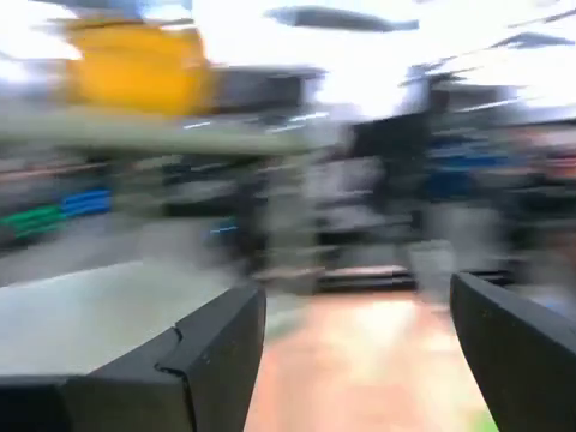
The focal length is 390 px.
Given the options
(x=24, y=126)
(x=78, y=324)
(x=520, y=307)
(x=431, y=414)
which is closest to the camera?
(x=520, y=307)

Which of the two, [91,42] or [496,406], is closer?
[496,406]

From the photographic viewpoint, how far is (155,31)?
294mm

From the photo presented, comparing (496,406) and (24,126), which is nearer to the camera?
(496,406)

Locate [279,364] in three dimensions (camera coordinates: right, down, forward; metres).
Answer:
(-0.010, 0.187, 0.490)

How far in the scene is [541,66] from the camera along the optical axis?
8.675 ft

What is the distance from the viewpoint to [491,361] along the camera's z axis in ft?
0.268

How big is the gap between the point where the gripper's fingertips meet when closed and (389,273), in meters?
0.758

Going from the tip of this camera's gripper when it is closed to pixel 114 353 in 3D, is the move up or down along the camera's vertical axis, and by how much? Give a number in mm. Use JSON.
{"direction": "down", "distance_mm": 54}

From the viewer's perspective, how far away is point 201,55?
320 mm

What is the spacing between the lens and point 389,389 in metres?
0.436

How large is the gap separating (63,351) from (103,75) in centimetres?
19.5

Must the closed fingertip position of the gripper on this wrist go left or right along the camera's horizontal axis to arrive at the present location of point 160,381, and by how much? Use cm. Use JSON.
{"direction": "left", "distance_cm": 3.7}

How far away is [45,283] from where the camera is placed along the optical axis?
33.8cm

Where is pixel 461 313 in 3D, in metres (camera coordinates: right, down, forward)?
(0.044, 0.025, 0.095)

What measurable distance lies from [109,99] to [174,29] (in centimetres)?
7.3

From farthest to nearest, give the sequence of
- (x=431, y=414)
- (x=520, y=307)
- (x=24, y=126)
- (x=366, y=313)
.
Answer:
(x=366, y=313), (x=431, y=414), (x=24, y=126), (x=520, y=307)

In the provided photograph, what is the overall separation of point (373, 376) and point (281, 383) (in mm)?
112

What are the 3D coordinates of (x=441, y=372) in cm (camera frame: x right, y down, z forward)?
(19.1, 19.5, 46.7)

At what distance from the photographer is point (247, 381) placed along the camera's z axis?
0.291ft

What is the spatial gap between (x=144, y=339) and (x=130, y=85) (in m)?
0.188

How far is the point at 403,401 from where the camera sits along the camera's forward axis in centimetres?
41.3

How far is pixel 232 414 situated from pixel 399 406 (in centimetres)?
38.6

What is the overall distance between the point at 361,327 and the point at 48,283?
423 mm

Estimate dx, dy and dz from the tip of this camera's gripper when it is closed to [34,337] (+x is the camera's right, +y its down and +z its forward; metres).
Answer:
(-0.171, 0.053, 0.136)

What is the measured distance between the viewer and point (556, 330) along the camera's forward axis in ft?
0.216
